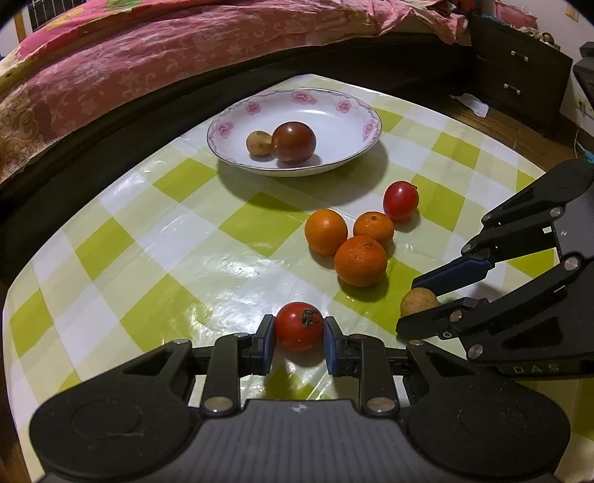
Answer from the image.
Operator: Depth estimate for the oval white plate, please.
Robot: 11 inches
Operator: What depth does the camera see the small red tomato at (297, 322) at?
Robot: 6 inches
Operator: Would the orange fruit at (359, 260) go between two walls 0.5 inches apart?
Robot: No
